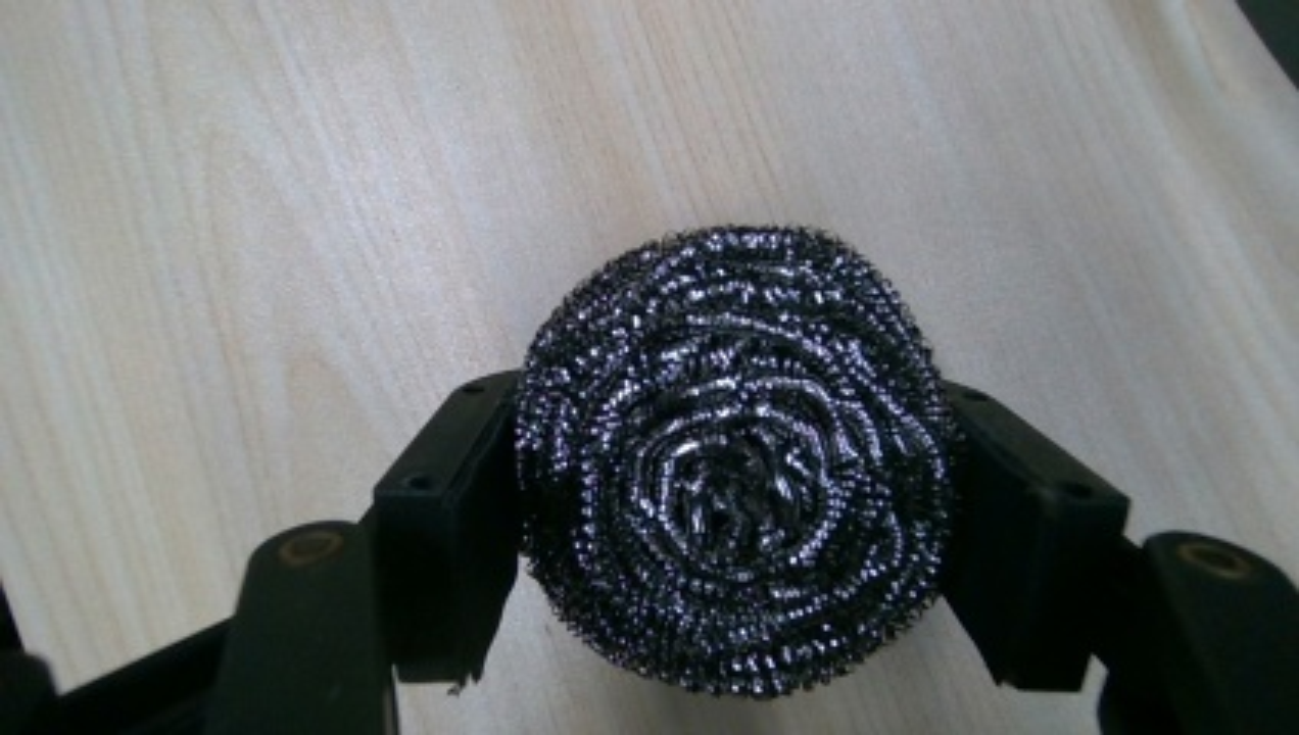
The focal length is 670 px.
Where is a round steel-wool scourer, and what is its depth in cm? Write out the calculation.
Pixel: (736, 433)
Edge pixels: (736, 228), (736, 693)
Size in pixels = 693 - 228 = 465 px
Actual size: about 4.6 cm
Distance = focal length * actual size / size in pixels = 670 * 4.6 / 465 = 6.6 cm
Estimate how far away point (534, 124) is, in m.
0.116
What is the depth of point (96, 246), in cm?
12.3
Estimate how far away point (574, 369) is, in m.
0.066
